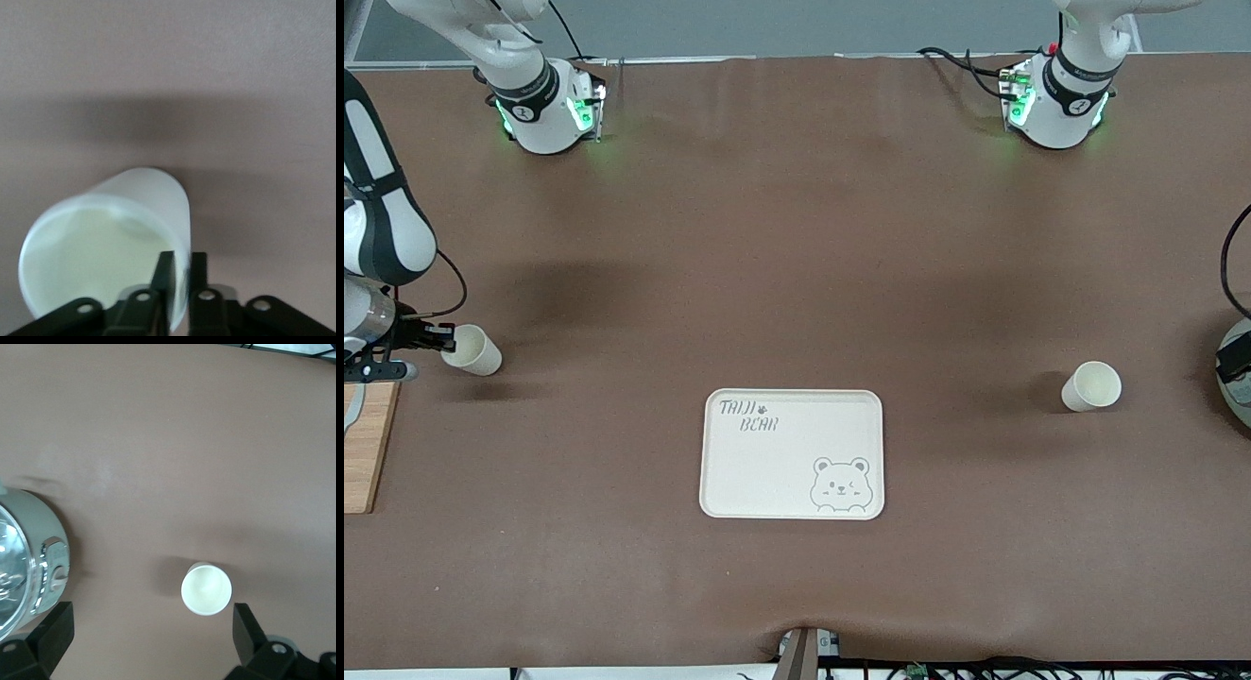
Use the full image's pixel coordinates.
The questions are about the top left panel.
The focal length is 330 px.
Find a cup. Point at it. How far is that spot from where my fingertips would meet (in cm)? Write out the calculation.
Where the fingertips would meet: at (183, 269), depth ≈ 16.4 cm
Cup: at (101, 254), depth ≈ 18.9 cm
Ahead = object depth - fingertip depth = 18.9 - 16.4 = 2.5 cm
Right of the fingertips ≈ -4.9 cm
Down from the fingertips ≈ 0.1 cm
Straight-line distance = √(ahead² + right² + down²) = √(2.5² + (-4.9)² + 0.1²) = 5.5 cm
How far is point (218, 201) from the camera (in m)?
0.211
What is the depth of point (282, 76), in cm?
19.2
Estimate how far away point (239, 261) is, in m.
0.219
